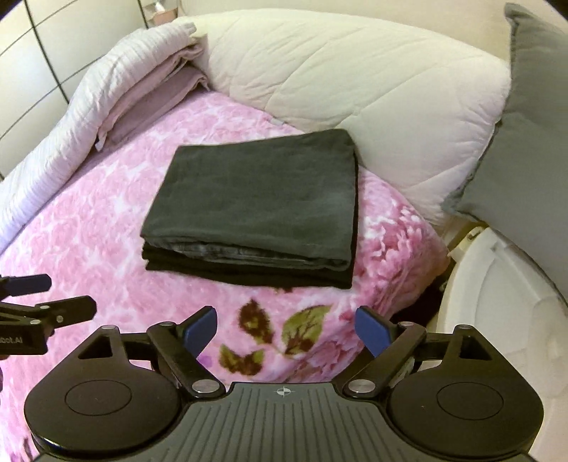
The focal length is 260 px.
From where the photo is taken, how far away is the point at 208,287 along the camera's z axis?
0.390 meters

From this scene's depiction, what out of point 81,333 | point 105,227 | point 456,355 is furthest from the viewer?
point 105,227

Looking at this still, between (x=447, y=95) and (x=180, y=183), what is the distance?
1.454 ft

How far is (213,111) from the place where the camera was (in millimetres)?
718

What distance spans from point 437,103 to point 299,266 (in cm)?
31.2

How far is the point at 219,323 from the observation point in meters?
0.352

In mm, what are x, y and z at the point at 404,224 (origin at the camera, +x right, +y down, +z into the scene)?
(202, -26, 384)

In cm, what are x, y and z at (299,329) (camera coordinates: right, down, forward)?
(3.0, 11.4, 32.9)

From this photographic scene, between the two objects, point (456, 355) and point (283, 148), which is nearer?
point (456, 355)

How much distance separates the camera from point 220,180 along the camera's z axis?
417 millimetres

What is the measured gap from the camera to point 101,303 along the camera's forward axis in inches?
16.07

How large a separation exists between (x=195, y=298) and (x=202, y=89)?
0.775 m

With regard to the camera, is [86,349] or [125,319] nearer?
[86,349]

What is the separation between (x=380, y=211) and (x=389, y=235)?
4.6 cm

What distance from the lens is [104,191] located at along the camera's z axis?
607 mm

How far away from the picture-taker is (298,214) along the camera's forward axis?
0.367 m

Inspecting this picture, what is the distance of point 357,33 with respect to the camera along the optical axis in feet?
1.123

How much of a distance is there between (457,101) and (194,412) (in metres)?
0.424

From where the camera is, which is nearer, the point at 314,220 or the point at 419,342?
the point at 419,342

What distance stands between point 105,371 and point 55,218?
0.828 m

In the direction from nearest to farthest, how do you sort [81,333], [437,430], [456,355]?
[437,430] < [456,355] < [81,333]

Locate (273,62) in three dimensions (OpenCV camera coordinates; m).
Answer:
(-0.006, -0.404, 0.501)

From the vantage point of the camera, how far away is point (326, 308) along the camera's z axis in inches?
13.27
